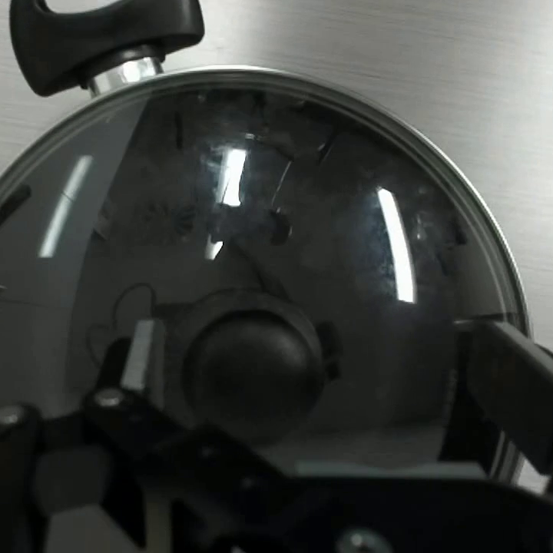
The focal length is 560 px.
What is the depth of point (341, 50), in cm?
35.7
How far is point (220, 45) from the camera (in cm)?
35.5
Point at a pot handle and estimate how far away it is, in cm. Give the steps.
Position in the image: (100, 42)
Edge pixels: (13, 48), (187, 48)
Size in the image = 187 − 13 = 174 px
True size ≈ 7.6 cm
Distance from the camera = focal length × true size ÷ size in the image = 560 × 7.6 ÷ 174 = 24.5 cm
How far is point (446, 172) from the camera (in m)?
0.224
